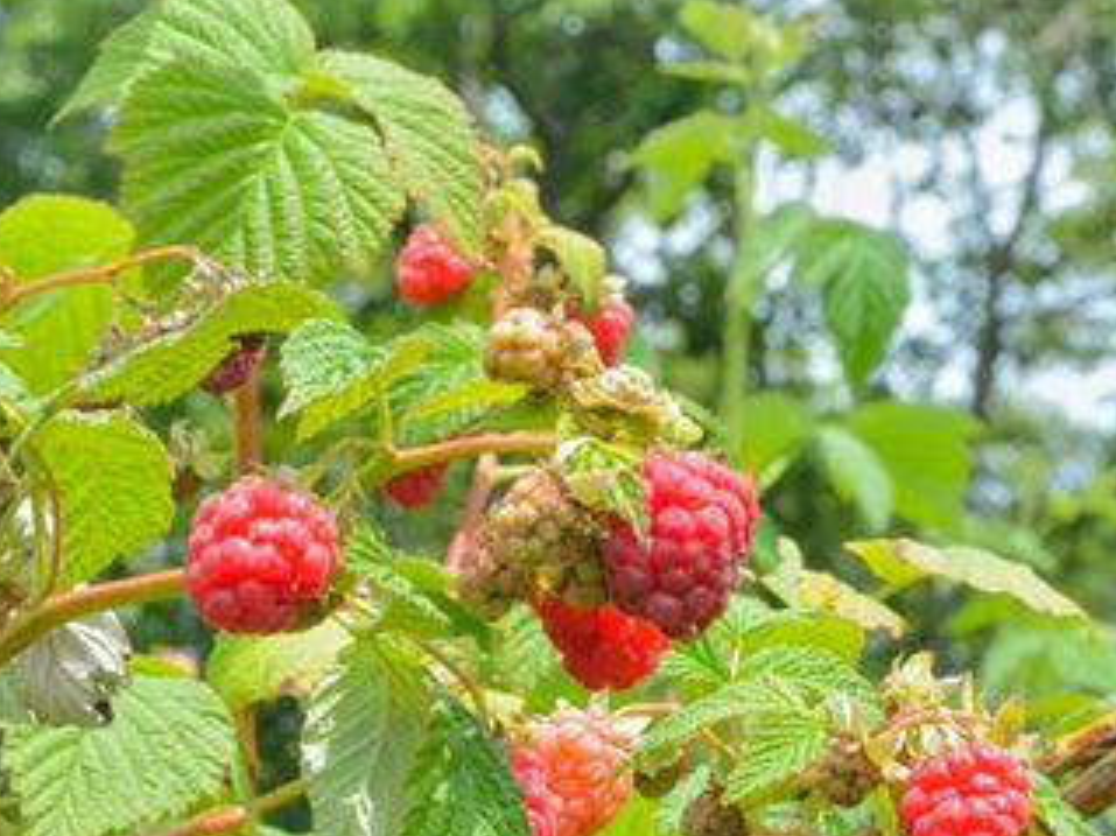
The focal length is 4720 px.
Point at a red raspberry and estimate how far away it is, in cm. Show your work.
Pixel: (683, 543)
Edge pixels: (652, 624), (715, 459)
Size in the image = sqrt((715 - 652)**2 + (624 - 459)**2) = 177 px
Actual size ~ 2.2 cm
Depth = focal length * actual size / size in the image = 4720 * 2.2 / 177 = 58.7 cm
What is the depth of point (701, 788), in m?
0.63
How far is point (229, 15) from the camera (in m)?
0.71
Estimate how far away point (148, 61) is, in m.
0.70
